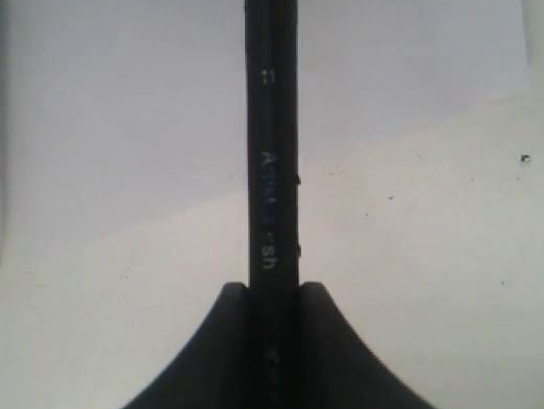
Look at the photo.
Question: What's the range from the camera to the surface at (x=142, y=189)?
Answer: 205 millimeters

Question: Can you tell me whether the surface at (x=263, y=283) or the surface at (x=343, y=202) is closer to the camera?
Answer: The surface at (x=263, y=283)

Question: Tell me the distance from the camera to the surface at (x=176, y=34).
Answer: 182 millimeters

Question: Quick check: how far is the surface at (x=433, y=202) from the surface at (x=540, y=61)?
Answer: 70 millimeters

